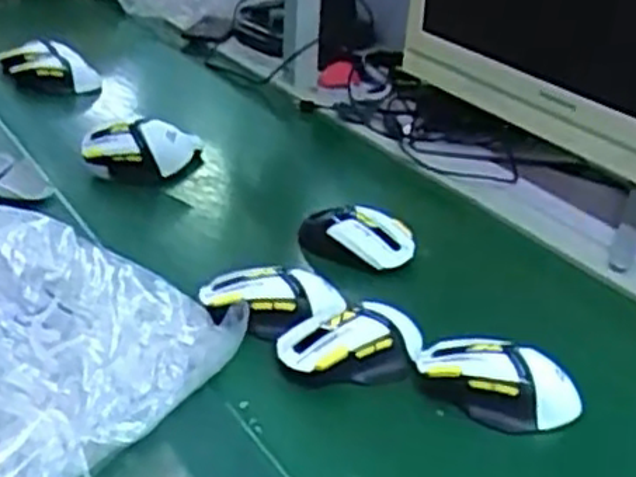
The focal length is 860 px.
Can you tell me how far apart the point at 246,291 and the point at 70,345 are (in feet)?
0.50

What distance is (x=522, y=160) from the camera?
1.04 metres

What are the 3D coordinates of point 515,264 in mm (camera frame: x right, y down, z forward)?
(224, 29, 963)

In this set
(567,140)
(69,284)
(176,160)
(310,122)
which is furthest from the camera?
(310,122)

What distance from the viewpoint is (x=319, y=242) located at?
0.84 metres

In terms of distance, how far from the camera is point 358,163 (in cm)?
119.7

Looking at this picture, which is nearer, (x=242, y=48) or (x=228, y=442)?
(x=228, y=442)

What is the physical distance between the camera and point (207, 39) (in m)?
1.67

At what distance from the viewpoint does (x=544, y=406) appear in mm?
614

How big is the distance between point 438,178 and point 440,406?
45.9 cm

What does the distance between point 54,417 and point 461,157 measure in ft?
2.19

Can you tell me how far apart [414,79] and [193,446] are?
2.466 ft

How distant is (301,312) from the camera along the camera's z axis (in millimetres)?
710

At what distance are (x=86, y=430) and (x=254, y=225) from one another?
1.415 ft

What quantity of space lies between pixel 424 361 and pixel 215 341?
0.528 ft

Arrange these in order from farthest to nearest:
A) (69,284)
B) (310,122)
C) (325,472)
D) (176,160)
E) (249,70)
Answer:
(249,70)
(310,122)
(176,160)
(69,284)
(325,472)

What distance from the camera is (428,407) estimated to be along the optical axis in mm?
627

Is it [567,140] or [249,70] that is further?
[249,70]

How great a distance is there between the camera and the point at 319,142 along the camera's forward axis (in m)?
1.29

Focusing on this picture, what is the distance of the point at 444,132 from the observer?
110.0cm

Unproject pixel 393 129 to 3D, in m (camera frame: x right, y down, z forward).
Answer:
(0.101, -0.145, 1.143)

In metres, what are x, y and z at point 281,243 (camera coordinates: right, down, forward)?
(-0.039, 0.005, 0.929)

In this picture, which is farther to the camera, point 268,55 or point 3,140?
point 268,55
